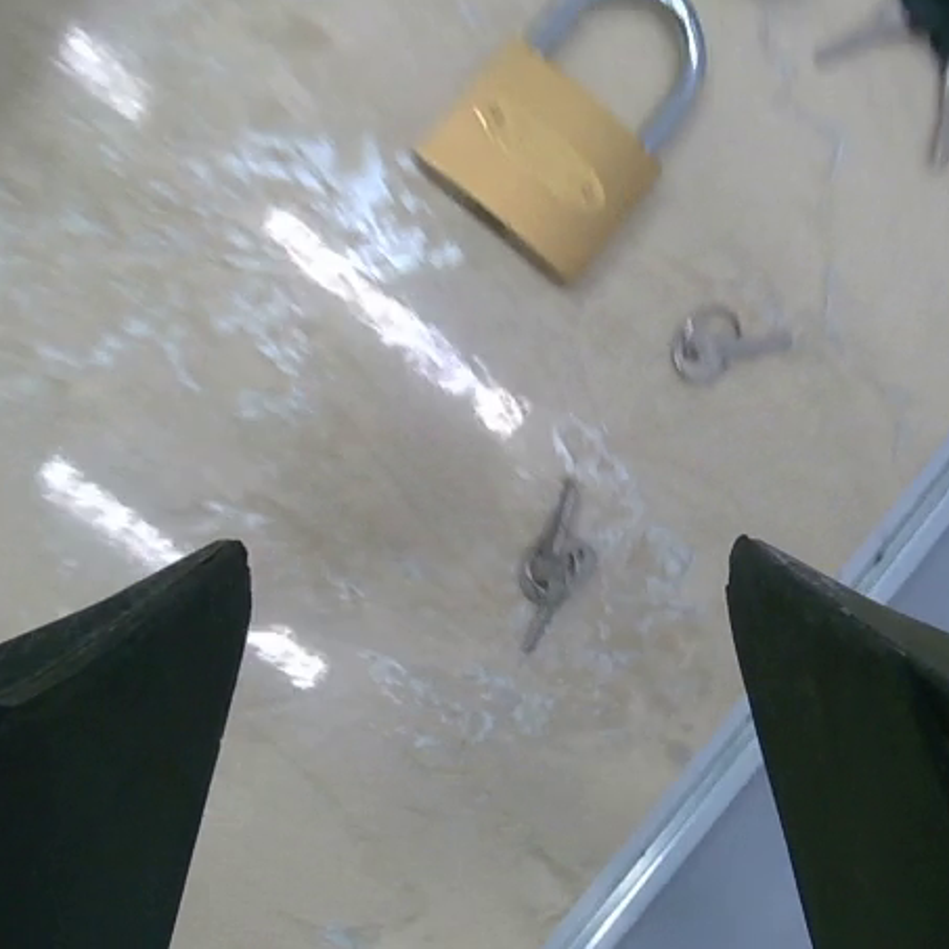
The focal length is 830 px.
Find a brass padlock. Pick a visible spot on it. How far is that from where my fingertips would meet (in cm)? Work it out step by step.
Where the fingertips would meet: at (486, 558), depth ≈ 14.9 cm
Brass padlock: at (531, 151), depth ≈ 26.4 cm
Ahead = object depth − fingertip depth = 26.4 − 14.9 = 11.5 cm
Right of the fingertips ≈ 1.3 cm
Down from the fingertips ≈ -11.7 cm
Straight-line distance = √(ahead² + right² + down²) = √(11.5² + 1.3² + (-11.7)²) = 16.5 cm
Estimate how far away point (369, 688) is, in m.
0.29
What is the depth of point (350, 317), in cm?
27.6
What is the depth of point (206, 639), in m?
0.13
